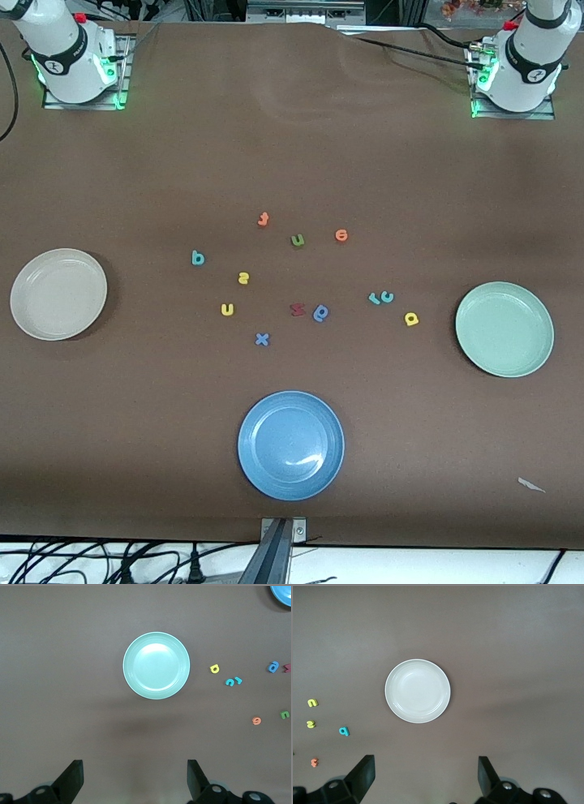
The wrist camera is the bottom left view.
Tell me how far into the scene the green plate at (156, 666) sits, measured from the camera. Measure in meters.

Somewhere near 0.538 meters.

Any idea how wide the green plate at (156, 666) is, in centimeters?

Best guess: 19.8 centimeters.

